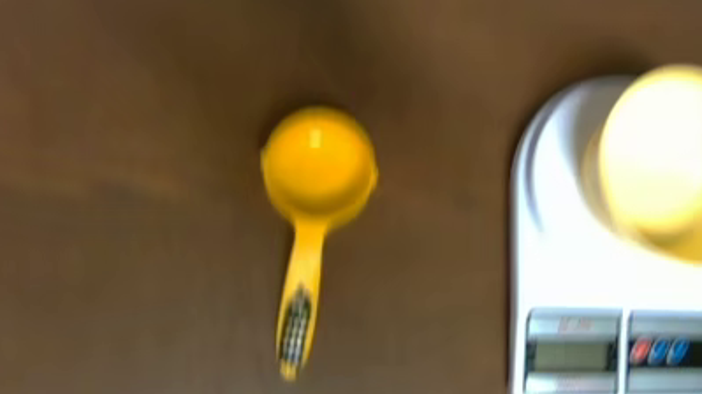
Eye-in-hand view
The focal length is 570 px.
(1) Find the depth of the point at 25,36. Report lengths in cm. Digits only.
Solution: 37.0
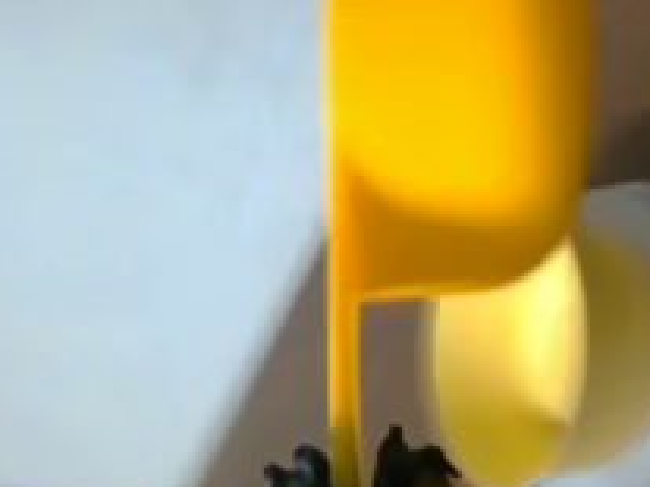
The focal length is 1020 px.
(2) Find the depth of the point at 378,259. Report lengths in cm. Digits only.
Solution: 9.8
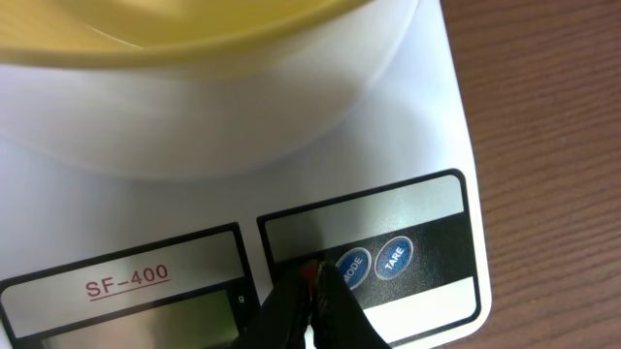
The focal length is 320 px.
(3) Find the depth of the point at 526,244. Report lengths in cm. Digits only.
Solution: 13.0
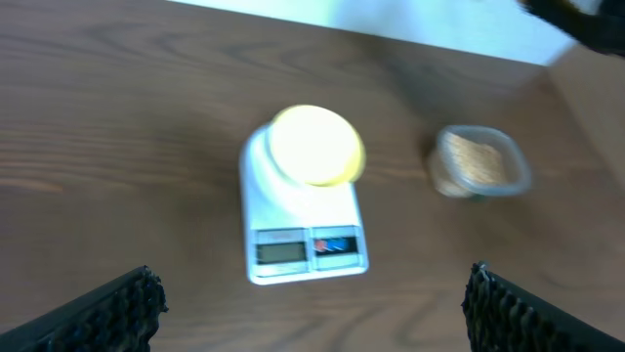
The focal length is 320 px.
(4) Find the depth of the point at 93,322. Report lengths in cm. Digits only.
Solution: 6.9
